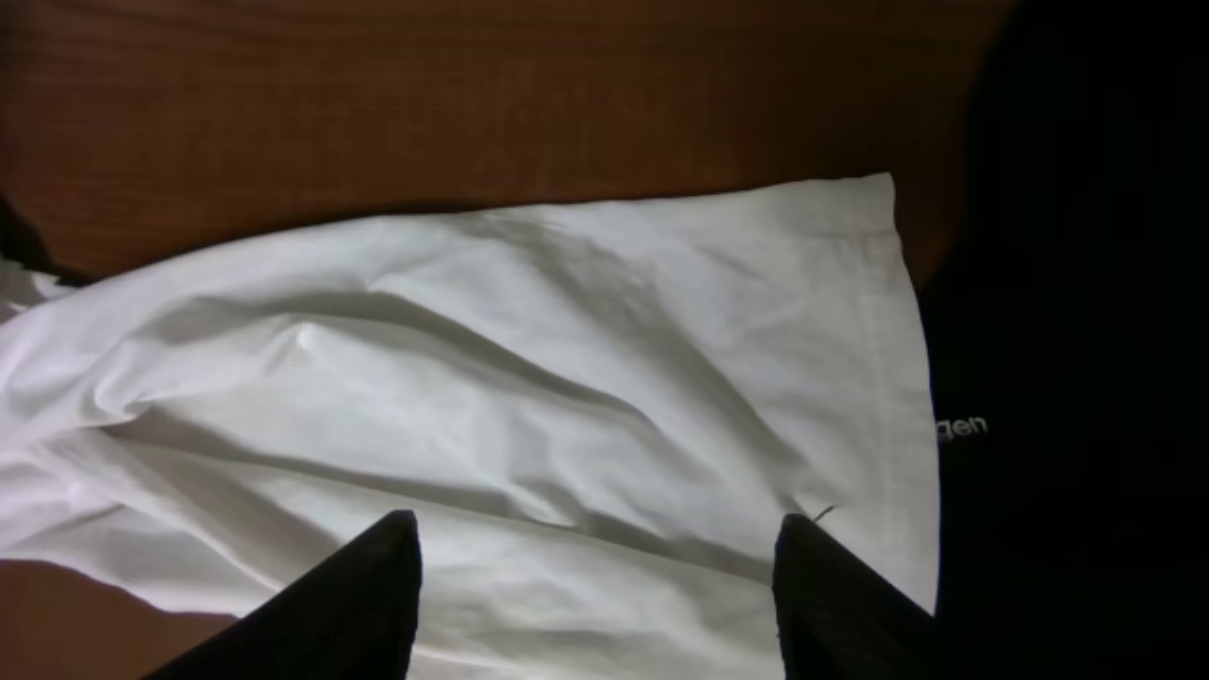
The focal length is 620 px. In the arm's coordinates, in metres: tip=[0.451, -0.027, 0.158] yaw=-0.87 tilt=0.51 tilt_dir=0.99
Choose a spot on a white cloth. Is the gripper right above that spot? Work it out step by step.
White cloth: at (607, 378)
Where the gripper would land: (663, 444)
Error right in the picture ≈ -0.024 m
Error up in the picture ≈ 0.028 m
Picture right, in the arm's axes = (cos(yaw), sin(yaw)) = (cos(-0.87), sin(-0.87)) = (0.645, -0.764)
Picture up, in the arm's axes = (-sin(yaw), cos(yaw)) = (0.764, 0.645)
Move = error right × picture right + error up × picture up = -0.024 × (0.645, -0.764) + 0.028 × (0.764, 0.645) = (0.006, 0.036) m
Goal = tip + move = (0.451, -0.027) + (0.006, 0.036) = (0.457, 0.009) m
Distance to move = √(0.006² + 0.036²) = 0.036 m
Lined up (within 0.02 m)? 0.036 ≥ 0.02, so no
